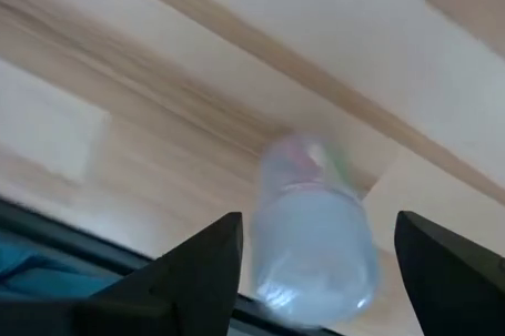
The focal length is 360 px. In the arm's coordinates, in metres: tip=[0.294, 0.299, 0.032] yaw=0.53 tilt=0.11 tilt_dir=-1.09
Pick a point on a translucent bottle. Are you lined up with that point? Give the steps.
Translucent bottle: at (316, 267)
Where the gripper would land: (321, 226)
Error right in the picture ≈ -0.003 m
Error up in the picture ≈ -0.001 m
Picture right, in the arm's axes = (cos(yaw), sin(yaw)) = (cos(0.53), sin(0.53)) = (0.863, 0.506)
Picture up, in the arm's axes = (-sin(yaw), cos(yaw)) = (-0.506, 0.863)
Move = error right * picture right + error up * picture up = -0.003 * (0.863, 0.506) + (-0.001) * (-0.506, 0.863) = (-0.002, -0.002) m
New position = tip + move = (0.294, 0.299) + (-0.002, -0.002) = (0.292, 0.297) m
Length of the move = sqrt((-0.002)^2 + (-0.002)^2) = 0.003 m
Lined up (within 0.02 m)? 0.003 < 0.02, so yes
